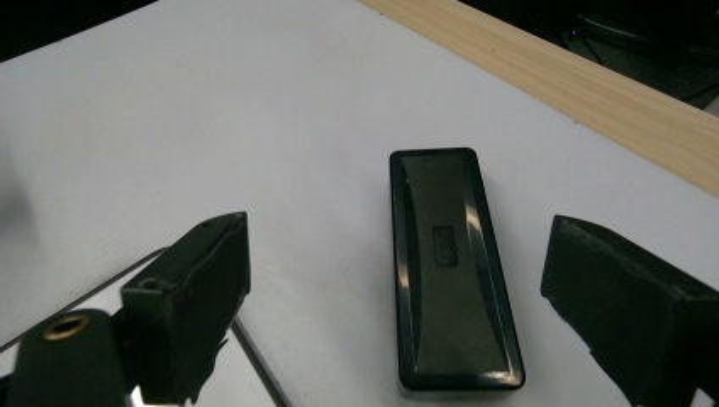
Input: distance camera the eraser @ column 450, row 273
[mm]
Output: 168 millimetres.
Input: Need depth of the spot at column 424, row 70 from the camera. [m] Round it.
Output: 0.30 metres.
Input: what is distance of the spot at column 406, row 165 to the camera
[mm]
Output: 205 millimetres.
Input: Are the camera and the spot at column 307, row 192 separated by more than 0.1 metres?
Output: Yes.
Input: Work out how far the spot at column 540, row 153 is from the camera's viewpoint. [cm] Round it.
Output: 24 centimetres.
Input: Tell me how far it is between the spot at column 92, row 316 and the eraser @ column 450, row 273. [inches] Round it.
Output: 5 inches.
